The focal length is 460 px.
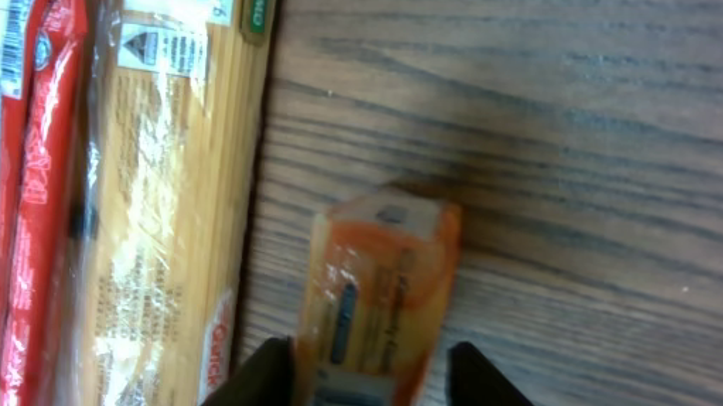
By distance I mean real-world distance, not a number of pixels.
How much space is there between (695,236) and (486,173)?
0.05 meters

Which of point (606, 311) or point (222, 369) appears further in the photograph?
point (222, 369)

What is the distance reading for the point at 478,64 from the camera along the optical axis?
0.12 metres

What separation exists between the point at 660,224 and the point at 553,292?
0.03 meters

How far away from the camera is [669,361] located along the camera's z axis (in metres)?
0.12

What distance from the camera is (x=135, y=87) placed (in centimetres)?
11.5

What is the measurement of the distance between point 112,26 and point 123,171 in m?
0.04

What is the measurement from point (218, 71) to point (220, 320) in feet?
0.23

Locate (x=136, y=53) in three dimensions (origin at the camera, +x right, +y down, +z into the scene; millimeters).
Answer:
(-55, -37, 113)

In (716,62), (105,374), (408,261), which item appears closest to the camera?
(408,261)

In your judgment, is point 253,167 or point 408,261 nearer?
point 408,261

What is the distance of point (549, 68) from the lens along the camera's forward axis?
0.380 feet

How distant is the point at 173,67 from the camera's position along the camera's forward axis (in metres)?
0.11

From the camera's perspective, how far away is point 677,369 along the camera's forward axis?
11.6 centimetres

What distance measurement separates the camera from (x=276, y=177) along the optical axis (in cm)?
14.1

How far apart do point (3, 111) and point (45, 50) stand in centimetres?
2.4

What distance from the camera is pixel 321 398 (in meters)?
0.08

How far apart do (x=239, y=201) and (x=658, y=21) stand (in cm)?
11.8

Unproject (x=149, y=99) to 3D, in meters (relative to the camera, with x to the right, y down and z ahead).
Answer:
(-0.053, -0.026, 0.116)

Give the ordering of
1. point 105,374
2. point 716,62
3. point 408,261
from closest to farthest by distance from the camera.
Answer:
point 408,261 → point 716,62 → point 105,374

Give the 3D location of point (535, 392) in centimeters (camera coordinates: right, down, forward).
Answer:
(4.9, 5.3, 12.7)

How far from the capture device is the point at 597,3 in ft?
0.36
